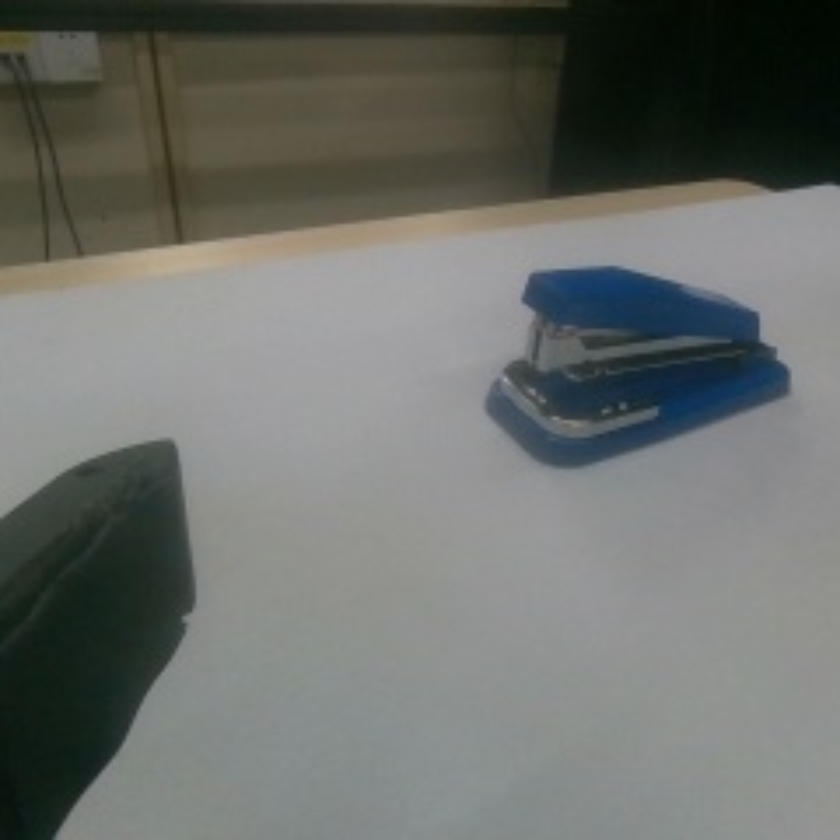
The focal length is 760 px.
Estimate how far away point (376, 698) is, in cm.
19.4
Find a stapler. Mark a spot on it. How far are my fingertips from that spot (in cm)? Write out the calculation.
Where the fingertips would meet: pixel (530, 471), depth: about 11.4 cm
Stapler: pixel (649, 358), depth: about 30.2 cm
Forward = object depth - fingertip depth = 30.2 - 11.4 = 18.8 cm
Right of the fingertips: about 6.3 cm
Down from the fingertips: about -3.2 cm
Straight-line distance = sqrt(forward^2 + right^2 + down^2) = sqrt(18.8^2 + 6.3^2 + (-3.2)^2) = 20.1 cm
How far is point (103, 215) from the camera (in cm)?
138.6
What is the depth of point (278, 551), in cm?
23.6
